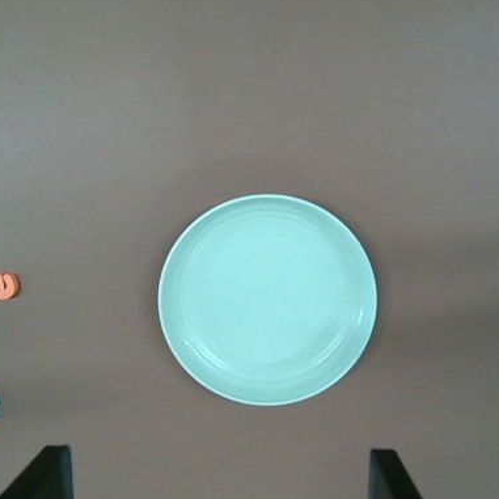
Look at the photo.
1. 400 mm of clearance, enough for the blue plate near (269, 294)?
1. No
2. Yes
2
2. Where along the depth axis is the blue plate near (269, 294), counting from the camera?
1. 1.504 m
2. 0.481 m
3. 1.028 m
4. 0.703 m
2
